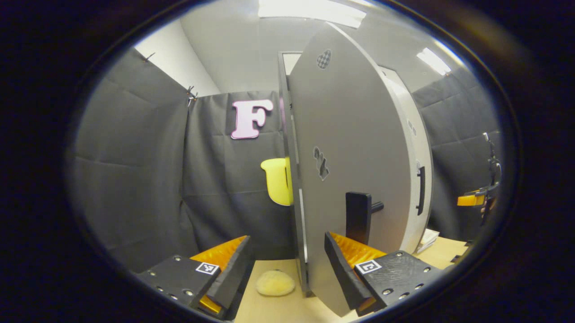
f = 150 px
[request] How far away from the viewer does the spot at pixel (215, 213) sit in cm? Reply in plain English.
[reply] The spot at pixel (215, 213) sits about 71.6 centimeters away.
[request] What's the spatial distance between the spot at pixel (260, 202) and the spot at pixel (229, 73) in cm? Reply in plain English.
[reply] Close to 238.5 centimeters.
[request] Please identify which of the spot at pixel (260, 202) and the spot at pixel (261, 90) is nearest the camera. Reply in plain English.
[reply] The spot at pixel (260, 202) is in front.
[request] Depth-wise, the spot at pixel (304, 168) or the spot at pixel (200, 153): which comes first? Reply in plain English.
[reply] The spot at pixel (304, 168), it seems.
[request] Verify: the spot at pixel (363, 254) has smaller depth from the camera than the spot at pixel (229, 73). (Y/N)
[reply] Y
[request] Tell me the distance between the spot at pixel (304, 168) and the spot at pixel (215, 213). [cm] Reply in plain English.
[reply] ~69.4 centimeters
[request] Please estimate how far the spot at pixel (261, 90) lies from the spot at pixel (363, 254). [cm] Reply in plain English.
[reply] Around 117.7 centimeters.
